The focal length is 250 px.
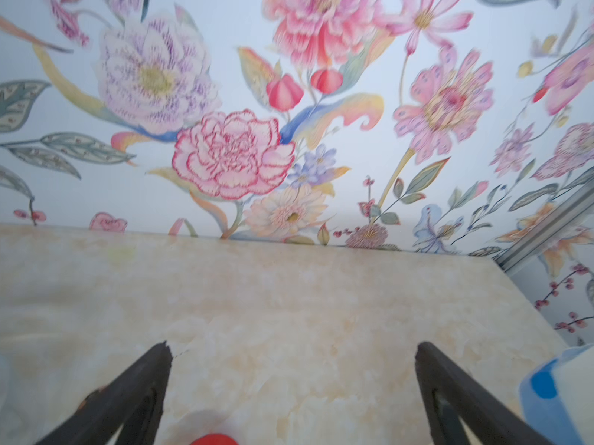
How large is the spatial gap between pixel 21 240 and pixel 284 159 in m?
0.359

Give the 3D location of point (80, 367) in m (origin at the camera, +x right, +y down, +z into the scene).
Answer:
(-0.223, 0.140, 0.258)

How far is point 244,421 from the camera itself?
271mm

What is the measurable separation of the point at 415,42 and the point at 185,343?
1.413ft

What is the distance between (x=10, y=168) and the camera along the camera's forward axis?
0.289 m

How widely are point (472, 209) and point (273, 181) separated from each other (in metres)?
0.429

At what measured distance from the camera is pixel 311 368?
33.1cm

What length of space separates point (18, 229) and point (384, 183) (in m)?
0.535

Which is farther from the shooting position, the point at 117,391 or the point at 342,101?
the point at 342,101

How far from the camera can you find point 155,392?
3.37 inches

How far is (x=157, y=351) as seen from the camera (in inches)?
3.44

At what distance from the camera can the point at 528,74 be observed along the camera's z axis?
0.345 m

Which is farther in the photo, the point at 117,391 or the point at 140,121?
the point at 140,121

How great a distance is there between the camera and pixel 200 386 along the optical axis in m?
0.280

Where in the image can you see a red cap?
(214, 439)

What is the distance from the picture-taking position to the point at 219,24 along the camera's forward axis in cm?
24.2

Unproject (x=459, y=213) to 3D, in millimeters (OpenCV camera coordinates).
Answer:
(338, -18, 524)

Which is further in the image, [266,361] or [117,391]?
[266,361]
